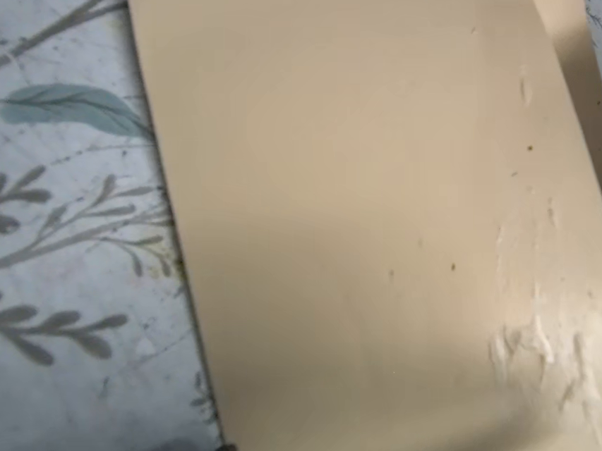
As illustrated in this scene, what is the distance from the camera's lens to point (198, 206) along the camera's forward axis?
11.8 centimetres

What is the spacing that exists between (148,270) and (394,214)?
0.058 m

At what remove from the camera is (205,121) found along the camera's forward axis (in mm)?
124

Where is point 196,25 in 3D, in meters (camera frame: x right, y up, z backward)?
(-0.024, 0.048, -0.129)

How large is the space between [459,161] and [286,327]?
0.061 m

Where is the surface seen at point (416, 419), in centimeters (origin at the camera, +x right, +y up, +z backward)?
(3.0, -4.6, -12.0)

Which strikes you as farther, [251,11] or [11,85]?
[251,11]

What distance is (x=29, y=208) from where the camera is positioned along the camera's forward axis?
105 millimetres

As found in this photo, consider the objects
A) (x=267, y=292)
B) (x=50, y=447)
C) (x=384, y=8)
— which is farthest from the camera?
(x=384, y=8)

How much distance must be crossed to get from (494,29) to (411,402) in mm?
106

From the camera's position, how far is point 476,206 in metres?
0.122

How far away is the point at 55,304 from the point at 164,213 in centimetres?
2.5

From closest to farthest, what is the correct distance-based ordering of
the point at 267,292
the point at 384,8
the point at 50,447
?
1. the point at 50,447
2. the point at 267,292
3. the point at 384,8

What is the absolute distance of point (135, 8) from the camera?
123mm

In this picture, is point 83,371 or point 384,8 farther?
point 384,8

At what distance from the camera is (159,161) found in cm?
11.8

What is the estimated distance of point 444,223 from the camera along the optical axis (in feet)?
0.403

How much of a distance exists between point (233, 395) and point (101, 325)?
0.095 feet

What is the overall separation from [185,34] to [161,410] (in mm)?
81

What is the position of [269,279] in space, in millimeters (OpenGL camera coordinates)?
(-6, -12, -120)

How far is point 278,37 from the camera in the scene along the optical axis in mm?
134

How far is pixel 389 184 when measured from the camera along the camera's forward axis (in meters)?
0.126
